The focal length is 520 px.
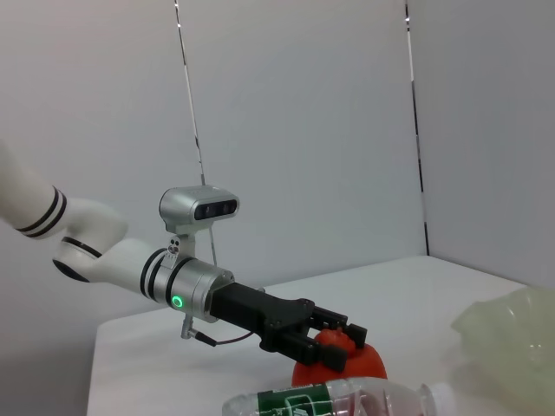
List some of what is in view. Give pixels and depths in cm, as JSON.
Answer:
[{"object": "orange", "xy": [347, 372], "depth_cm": 45.6}]

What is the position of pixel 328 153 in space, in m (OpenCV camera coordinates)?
(0.079, -0.098, 0.926)

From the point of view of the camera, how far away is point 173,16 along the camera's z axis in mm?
836

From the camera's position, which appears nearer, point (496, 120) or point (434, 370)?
point (434, 370)

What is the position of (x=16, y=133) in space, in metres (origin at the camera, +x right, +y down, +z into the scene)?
(-0.402, -0.114, 0.799)

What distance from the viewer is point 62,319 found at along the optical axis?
83.4 cm

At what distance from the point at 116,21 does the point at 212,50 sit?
15.1 cm

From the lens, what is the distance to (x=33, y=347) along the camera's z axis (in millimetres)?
827

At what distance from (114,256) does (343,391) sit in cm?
28.9

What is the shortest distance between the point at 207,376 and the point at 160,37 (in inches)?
20.99

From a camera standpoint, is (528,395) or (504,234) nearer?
(528,395)

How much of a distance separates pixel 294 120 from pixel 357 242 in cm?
25.0

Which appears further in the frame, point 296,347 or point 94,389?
point 94,389

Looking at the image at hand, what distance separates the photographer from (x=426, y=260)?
0.951 metres

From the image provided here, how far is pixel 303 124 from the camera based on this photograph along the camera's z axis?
35.80 inches

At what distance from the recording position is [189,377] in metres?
0.583

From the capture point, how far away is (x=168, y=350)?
0.670 metres

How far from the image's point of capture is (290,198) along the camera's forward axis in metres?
0.919
